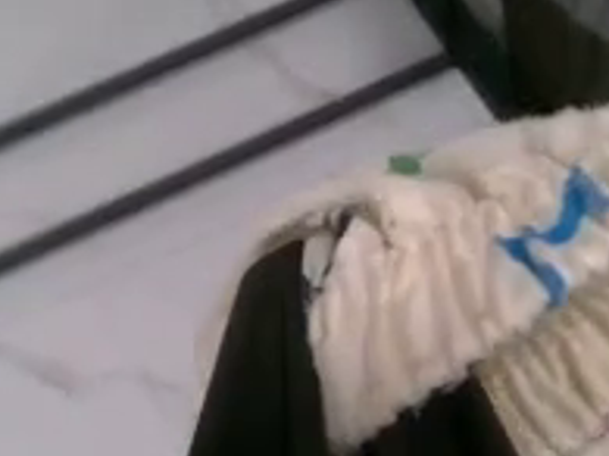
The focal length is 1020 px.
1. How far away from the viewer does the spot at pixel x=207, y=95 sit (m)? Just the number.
1.080
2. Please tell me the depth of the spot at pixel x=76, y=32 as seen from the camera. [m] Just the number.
1.134
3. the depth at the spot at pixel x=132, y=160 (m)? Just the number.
1.043
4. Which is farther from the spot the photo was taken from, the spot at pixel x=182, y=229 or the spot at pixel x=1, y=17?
spot at pixel x=1, y=17
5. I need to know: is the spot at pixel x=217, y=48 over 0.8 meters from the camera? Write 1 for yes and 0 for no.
1
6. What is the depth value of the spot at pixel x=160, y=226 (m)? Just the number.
1.001
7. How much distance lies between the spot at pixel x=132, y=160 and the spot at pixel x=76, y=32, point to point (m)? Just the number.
0.192
